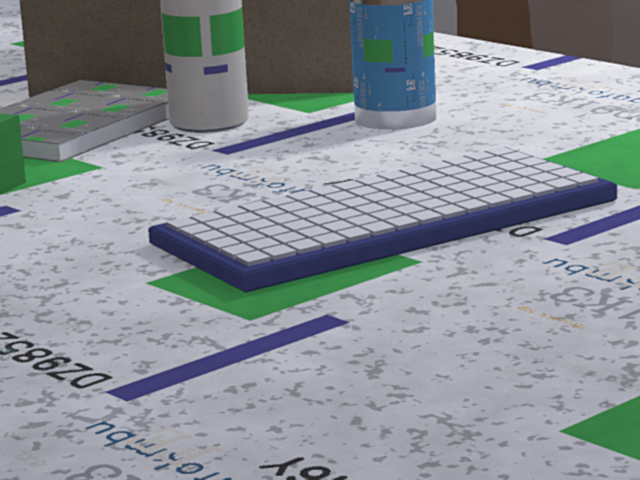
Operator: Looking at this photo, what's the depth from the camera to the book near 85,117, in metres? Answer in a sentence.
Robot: From the viewpoint of this photo, the book near 85,117 is 1.64 m away.
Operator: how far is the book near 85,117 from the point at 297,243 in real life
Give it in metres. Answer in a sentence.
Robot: The estimated distance from the book near 85,117 to the point at 297,243 is 0.41 m.
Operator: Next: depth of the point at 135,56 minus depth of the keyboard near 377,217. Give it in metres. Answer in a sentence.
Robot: The depth of the point at 135,56 exceeds that of the keyboard near 377,217 by 0.43 m.
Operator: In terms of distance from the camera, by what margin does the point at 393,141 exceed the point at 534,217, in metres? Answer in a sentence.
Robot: Seen from the camera, the point at 393,141 lies further off than the point at 534,217 by about 0.22 m.
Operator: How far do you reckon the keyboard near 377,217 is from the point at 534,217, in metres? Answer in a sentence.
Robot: The direct distance between the keyboard near 377,217 and the point at 534,217 works out to 0.11 m.
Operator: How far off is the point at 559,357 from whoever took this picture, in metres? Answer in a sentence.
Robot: Seen from the camera, the point at 559,357 lies at a depth of 1.12 m.
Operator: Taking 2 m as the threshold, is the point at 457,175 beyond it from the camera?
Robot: Nope.
